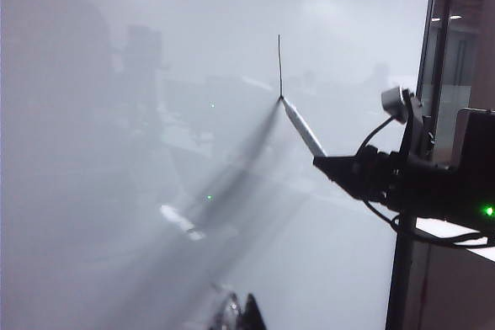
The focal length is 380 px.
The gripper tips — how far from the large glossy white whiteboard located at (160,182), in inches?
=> About 13.9 inches straight-line.
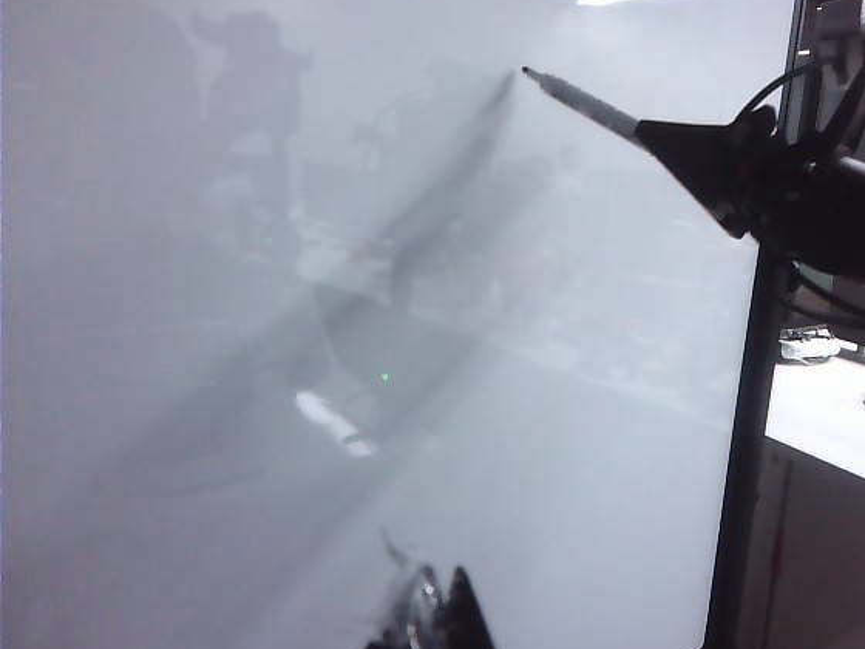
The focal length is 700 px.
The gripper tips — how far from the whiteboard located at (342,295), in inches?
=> About 14.1 inches straight-line.
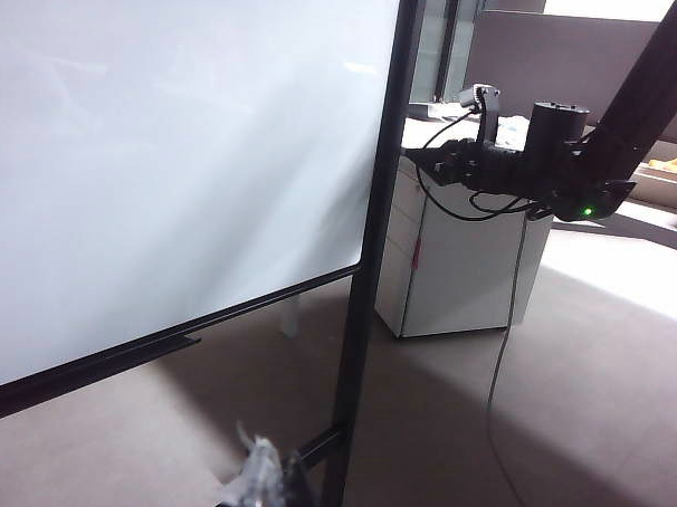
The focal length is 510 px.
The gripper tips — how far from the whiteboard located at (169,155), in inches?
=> About 17.1 inches straight-line.
